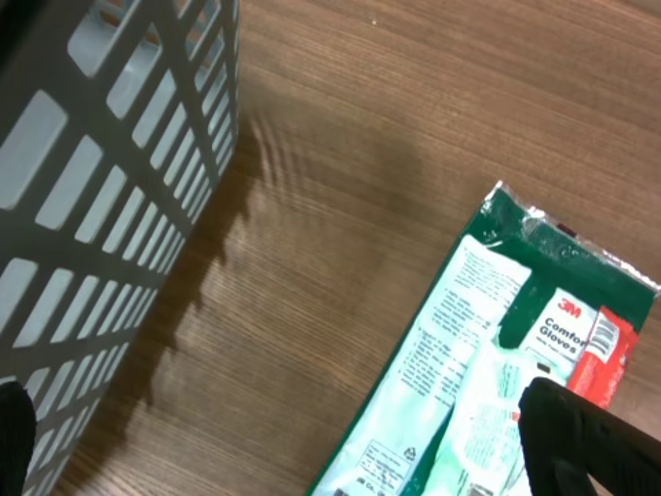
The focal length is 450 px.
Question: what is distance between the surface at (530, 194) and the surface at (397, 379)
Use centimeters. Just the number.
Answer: 17.5

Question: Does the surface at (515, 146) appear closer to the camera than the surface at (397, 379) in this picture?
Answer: No

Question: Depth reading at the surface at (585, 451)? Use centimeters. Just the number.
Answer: 7.9

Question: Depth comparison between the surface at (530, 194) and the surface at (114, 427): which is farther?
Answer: surface at (530, 194)

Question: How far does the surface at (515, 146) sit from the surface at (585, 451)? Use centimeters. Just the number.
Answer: 32.1

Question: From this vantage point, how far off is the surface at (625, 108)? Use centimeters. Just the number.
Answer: 37.6

